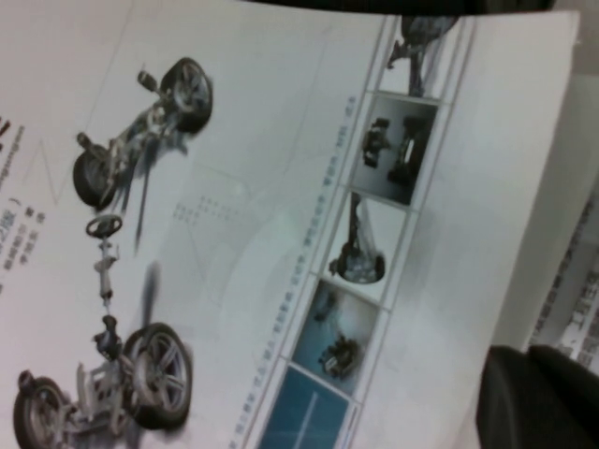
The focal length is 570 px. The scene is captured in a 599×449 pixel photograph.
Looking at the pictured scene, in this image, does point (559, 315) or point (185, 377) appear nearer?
point (559, 315)

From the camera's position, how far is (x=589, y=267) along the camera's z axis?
14.8 cm

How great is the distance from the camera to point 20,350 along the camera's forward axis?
22.6 cm

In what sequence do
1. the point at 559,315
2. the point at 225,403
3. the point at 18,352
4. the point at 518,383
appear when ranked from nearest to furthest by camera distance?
the point at 518,383, the point at 559,315, the point at 225,403, the point at 18,352

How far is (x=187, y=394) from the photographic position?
0.19 m

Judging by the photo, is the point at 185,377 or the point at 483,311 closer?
the point at 483,311

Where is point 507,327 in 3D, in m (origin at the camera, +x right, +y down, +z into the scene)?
(0.056, 0.024, 0.153)

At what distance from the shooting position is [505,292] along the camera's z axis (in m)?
0.15

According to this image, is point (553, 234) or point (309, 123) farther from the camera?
point (309, 123)

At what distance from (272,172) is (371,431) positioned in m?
0.09

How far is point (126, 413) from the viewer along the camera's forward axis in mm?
200

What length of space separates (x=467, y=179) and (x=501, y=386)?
0.08 metres

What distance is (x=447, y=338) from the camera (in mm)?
159

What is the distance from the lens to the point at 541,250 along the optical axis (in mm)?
153

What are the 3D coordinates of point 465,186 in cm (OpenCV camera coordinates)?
(4.8, -1.4, 16.3)

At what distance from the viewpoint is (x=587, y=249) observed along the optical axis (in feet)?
0.49

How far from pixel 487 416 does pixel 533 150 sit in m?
0.08

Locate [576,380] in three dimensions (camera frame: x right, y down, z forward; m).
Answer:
(0.048, 0.025, 0.098)

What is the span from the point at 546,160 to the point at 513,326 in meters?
0.05

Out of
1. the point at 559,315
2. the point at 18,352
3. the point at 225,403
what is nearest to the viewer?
the point at 559,315

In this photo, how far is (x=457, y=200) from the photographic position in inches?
6.43

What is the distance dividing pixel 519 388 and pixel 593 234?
0.234ft

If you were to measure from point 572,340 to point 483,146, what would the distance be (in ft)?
0.19
